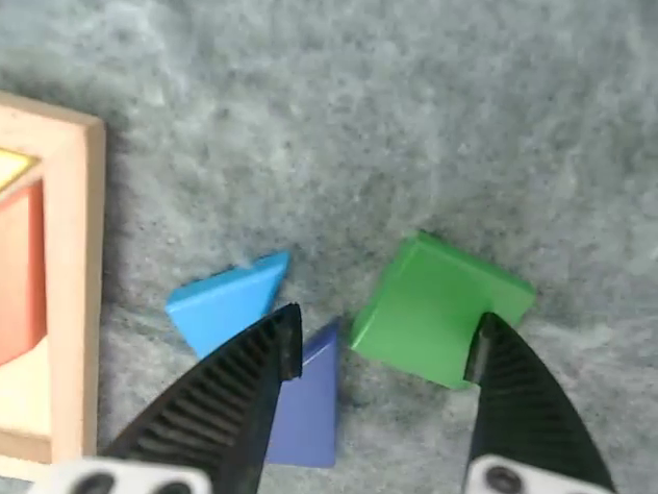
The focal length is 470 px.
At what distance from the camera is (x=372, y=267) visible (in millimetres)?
119

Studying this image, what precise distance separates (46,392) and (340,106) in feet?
0.40

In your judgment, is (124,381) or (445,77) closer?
(445,77)

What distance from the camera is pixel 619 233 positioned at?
110 millimetres

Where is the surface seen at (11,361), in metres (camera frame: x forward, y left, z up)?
(0.131, 0.087, -0.031)

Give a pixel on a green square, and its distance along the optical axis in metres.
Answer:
(444, 307), 0.117 metres

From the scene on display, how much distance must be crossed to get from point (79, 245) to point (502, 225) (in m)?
0.10

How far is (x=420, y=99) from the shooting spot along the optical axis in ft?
0.32

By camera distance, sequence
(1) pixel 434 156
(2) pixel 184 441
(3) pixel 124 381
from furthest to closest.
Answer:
(3) pixel 124 381 → (1) pixel 434 156 → (2) pixel 184 441

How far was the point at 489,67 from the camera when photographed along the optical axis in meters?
0.10

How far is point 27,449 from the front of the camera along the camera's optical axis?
0.15 metres

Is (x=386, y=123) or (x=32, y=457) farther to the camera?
(x=32, y=457)

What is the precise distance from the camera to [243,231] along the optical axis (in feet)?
0.38

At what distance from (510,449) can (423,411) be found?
62 mm

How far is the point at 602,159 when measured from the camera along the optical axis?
102 mm

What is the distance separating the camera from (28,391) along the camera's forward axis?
143mm

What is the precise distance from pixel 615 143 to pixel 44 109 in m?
0.12

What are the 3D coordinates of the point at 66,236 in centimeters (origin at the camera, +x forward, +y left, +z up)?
(11.1, 6.1, 0.3)
